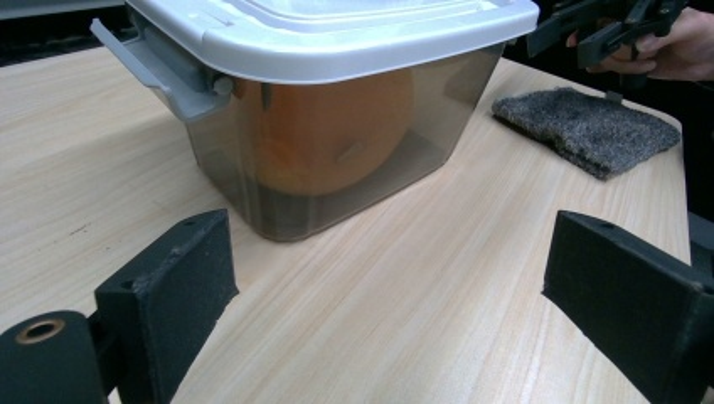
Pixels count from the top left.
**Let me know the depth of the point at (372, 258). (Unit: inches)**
The depth is 9 in.

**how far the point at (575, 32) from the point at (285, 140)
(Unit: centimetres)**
Just about 37 cm.

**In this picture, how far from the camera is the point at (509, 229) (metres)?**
The camera is 0.28 m from the point at (509, 229).

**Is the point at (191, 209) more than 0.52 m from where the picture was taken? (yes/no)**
No

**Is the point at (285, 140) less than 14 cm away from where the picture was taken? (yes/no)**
No

